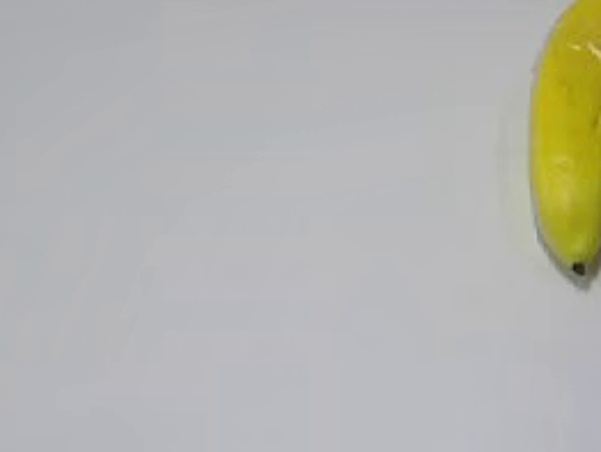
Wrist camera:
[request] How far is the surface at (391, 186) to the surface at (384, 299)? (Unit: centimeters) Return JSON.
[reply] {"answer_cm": 5.9}
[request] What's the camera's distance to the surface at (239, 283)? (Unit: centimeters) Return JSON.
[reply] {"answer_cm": 44.7}
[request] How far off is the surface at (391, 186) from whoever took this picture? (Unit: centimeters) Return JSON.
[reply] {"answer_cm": 46.8}
